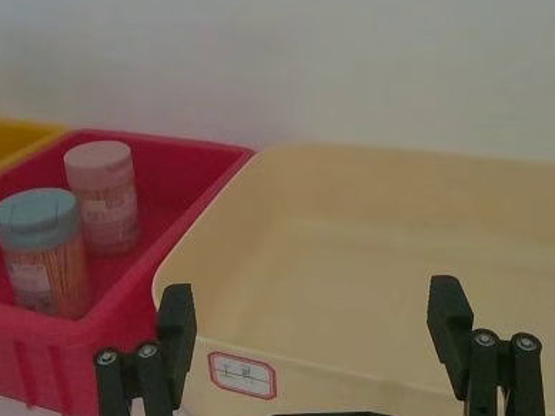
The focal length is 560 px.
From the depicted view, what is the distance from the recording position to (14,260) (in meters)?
0.345

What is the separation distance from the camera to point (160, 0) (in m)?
0.450

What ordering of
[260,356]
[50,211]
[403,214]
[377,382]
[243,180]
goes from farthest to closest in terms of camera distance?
[403,214]
[243,180]
[50,211]
[260,356]
[377,382]

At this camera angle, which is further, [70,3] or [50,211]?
[70,3]

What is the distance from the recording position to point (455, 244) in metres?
0.452

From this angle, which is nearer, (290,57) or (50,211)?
(50,211)

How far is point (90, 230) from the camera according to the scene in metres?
0.433

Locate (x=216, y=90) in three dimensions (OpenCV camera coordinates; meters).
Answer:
(-0.052, -0.100, 0.474)

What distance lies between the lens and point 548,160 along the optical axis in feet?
1.366

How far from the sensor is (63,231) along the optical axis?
0.344 meters

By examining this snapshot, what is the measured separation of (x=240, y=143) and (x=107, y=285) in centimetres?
16.3

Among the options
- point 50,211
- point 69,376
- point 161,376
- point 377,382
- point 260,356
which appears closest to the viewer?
point 161,376

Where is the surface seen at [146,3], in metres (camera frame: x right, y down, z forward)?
(-0.108, -0.169, 0.454)

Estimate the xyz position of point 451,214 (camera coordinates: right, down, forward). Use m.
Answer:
(0.140, 0.005, 0.450)

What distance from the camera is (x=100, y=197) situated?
0.419 metres

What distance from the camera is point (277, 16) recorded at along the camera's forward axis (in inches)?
16.87

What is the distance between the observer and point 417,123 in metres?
0.435

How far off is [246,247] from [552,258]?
23.7 centimetres

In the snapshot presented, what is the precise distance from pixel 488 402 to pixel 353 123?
0.338 m

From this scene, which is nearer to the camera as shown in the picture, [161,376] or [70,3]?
[161,376]

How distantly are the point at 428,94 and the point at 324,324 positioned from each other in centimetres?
18.9

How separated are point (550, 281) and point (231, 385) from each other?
27.1 centimetres

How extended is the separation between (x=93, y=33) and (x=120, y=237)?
182 mm
